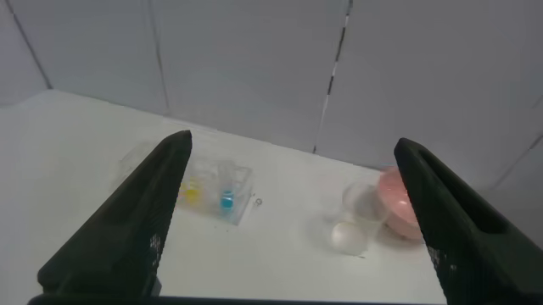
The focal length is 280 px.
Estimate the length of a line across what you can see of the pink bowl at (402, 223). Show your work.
Physical size ~ 13.2 cm
Opposite edges: (384, 172), (407, 237)
Size in the image = sqrt((407 - 384)**2 + (237 - 172)**2) = 69 px
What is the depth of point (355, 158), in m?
0.658
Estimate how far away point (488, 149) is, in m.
0.555
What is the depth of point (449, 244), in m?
0.083
